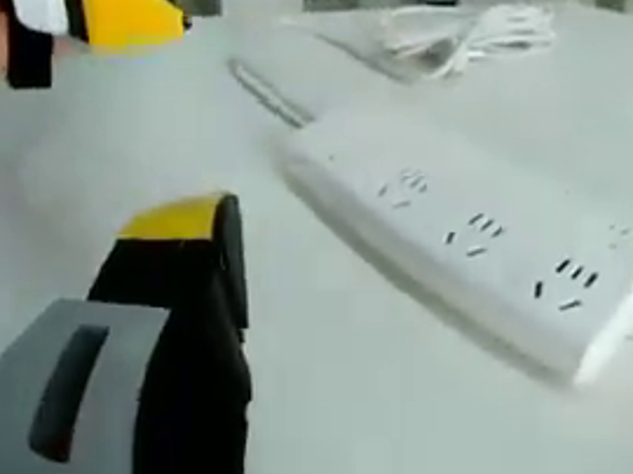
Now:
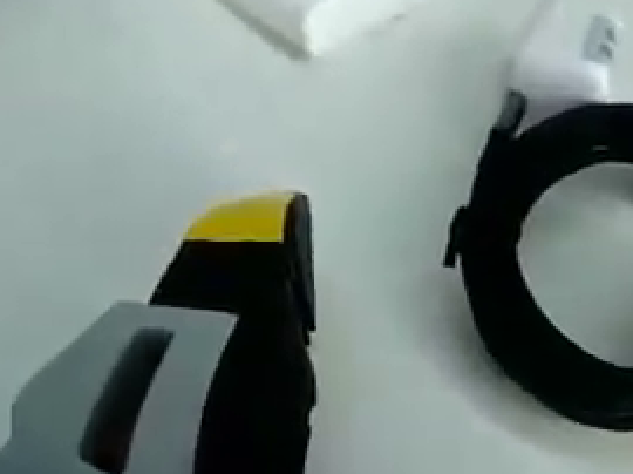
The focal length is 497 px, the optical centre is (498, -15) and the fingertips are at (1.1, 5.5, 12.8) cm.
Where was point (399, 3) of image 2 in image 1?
out of view
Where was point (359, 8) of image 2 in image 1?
[624, 322]
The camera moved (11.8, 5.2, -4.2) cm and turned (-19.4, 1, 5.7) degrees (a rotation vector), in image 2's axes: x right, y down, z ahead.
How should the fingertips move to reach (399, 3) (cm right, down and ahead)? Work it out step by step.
Match in image 1: out of view, so can't triangulate
Estimated depth ≈ 24.2 cm
Right of the camera = (x - centre x) · depth / focal length = (399 - 498) · 24.2 / 497 = -4.8 cm
Down from the camera = (y - centre y) · depth / focal length = (3 - (-15)) · 24.2 / 497 = 0.9 cm
Offset = (right, down, depth) - fingertips = (-4.8, 0.9, 24.2) - (1.1, 5.5, 12.8) = (-5.9, -4.6, 11.4) cm
Between the fingers? no
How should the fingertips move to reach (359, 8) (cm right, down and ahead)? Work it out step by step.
Match in image 1: (624, 322)
Lens distortion: too large to triangulate
Estimated depth ≈ 22.2 cm
Right of the camera ≈ -6.4 cm
Down from the camera ≈ 1.1 cm
Offset = (right, down, depth) - fingertips = (-6.4, 1.1, 22.2) - (1.1, 5.5, 12.8) = (-7.5, -4.4, 9.4) cm
Between the fingers? no
